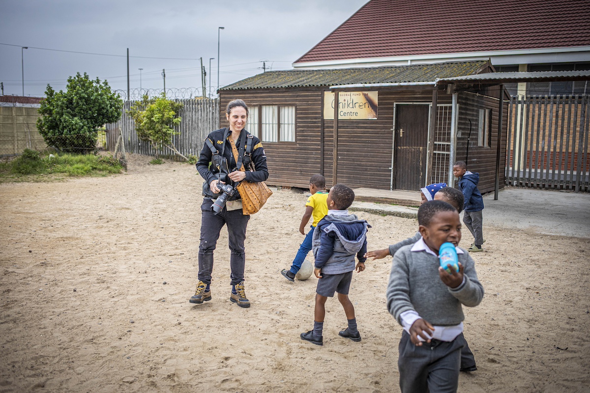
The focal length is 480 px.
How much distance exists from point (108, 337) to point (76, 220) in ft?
17.4

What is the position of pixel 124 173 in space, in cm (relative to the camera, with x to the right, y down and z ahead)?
(-585, -80, 1645)

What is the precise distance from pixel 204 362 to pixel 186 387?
0.35m

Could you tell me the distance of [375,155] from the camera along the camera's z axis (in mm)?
12242

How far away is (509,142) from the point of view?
48.1 ft

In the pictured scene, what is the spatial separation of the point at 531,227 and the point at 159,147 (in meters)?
15.1

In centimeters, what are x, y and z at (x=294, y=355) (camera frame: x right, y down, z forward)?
(-1, 124, 375)

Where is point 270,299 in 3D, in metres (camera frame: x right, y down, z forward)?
(-0.26, 1.08, 5.02)

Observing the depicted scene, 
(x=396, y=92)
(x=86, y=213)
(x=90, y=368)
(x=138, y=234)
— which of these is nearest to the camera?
(x=90, y=368)

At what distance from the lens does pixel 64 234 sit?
765cm

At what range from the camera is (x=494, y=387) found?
3.31m

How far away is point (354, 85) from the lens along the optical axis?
1127cm

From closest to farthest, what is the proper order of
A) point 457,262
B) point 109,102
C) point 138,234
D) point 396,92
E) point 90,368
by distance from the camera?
1. point 457,262
2. point 90,368
3. point 138,234
4. point 396,92
5. point 109,102

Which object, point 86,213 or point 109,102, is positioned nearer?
point 86,213

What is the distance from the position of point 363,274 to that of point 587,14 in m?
14.2

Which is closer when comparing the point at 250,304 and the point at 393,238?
the point at 250,304

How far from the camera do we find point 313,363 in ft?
11.9

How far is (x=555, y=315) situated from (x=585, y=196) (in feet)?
31.5

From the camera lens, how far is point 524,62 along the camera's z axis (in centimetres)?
1530

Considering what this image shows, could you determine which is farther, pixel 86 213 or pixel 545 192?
pixel 545 192

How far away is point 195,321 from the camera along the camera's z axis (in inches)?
172

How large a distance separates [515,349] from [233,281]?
2.60m

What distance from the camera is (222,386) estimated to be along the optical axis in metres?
3.27
